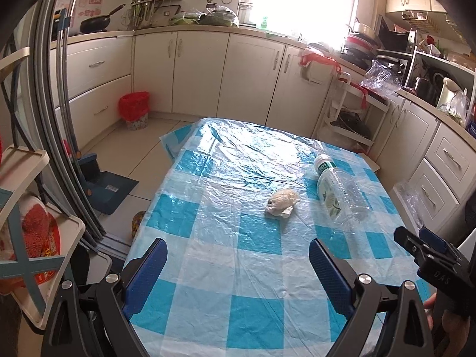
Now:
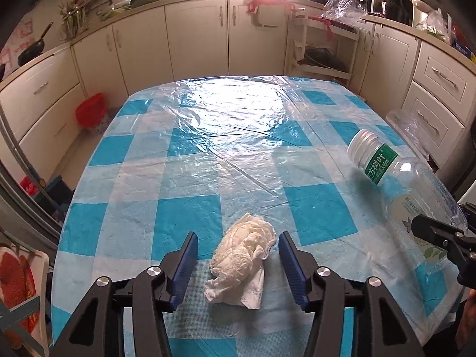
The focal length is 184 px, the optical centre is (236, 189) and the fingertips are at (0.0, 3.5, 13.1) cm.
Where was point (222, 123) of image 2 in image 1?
[279, 172]
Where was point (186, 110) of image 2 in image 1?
[253, 152]
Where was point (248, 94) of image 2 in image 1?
[296, 153]
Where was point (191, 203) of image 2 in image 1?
[262, 221]
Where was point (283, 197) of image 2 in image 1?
[314, 230]
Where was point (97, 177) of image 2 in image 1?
[185, 180]
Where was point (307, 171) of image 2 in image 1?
[327, 217]
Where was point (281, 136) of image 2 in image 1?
[315, 192]
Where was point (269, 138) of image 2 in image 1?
[308, 192]
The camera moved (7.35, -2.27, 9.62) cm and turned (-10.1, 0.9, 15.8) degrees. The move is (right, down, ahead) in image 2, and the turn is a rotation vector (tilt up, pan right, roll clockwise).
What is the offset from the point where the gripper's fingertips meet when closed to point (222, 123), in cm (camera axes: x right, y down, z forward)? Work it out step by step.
In image 1: (279, 172)
Lens distortion: small
Without the rotation = (279, 172) rotated by (10.1, -0.9, -15.8) degrees = (267, 128)
Shift in x = 267 - 222 = 45 px
Pixels from centre = 267 - 236 = 31 px
Depth = (focal length * move right - pixels from centre * move ahead) / shift = (184 * 7.35 - 31 * 9.62) / 45 = (1352.4 - 298.22) / 45 = 1054.18 / 45 = 23.4 cm
Right of the camera: about -1.9 cm
Down from the camera: about -8.7 cm
From the fingertips = (right, down, depth) - fingertips = (-1.9, -8.7, 23.4) - (0.0, 3.5, 13.1) = (-1.9, -12.2, 10.3) cm
Between the fingers? no
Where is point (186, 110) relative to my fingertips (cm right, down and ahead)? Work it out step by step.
In image 1: (253, 152)
Lens distortion: too large to triangulate
Depth: about 24.9 cm
Right of the camera: about -7.5 cm
Down from the camera: about -11.8 cm
From the fingertips = (right, down, depth) - fingertips = (-7.5, -11.8, 24.9) - (0.0, 3.5, 13.1) = (-7.5, -15.3, 11.8) cm
Between the fingers? no
